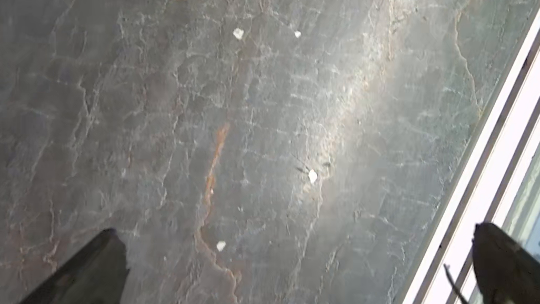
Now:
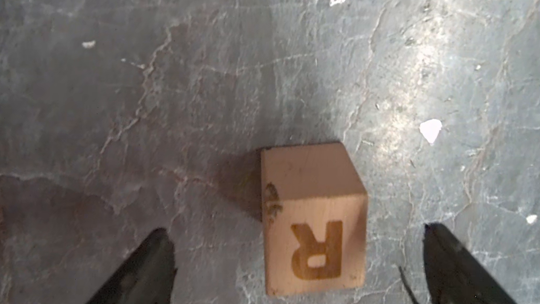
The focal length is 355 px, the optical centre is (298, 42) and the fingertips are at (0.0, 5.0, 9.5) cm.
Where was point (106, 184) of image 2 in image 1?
out of view
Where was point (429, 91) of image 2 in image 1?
out of view
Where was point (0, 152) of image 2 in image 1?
out of view
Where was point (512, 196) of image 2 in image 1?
[287, 16]
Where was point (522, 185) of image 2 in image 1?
[292, 10]
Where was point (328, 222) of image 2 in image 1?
out of view
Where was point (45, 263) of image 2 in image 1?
out of view
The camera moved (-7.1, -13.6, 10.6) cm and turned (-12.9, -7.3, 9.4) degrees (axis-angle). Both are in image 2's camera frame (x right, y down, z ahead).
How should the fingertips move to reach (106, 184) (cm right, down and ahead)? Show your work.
In image 1: out of view, so can't triangulate
Estimated depth: about 12.1 cm
Right of the camera: about -6.6 cm
Down from the camera: about 4.5 cm
Offset = (right, down, depth) - fingertips = (-6.6, 4.5, 12.1) - (0.0, 5.0, 9.5) = (-6.6, -0.5, 2.6) cm
Would closing now pinch that exact spot? no
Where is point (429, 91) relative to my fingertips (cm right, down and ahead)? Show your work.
In image 1: out of view, so can't triangulate
Estimated depth: about 13.0 cm
Right of the camera = (x - centre x) * depth / focal length = (429 - 298) * 13.0 / 355 = 4.8 cm
Down from the camera = (y - centre y) * depth / focal length = (91 - 42) * 13.0 / 355 = 1.8 cm
Offset = (right, down, depth) - fingertips = (4.8, 1.8, 13.0) - (0.0, 5.0, 9.5) = (4.8, -3.2, 3.5) cm
Would closing now pinch that exact spot? no
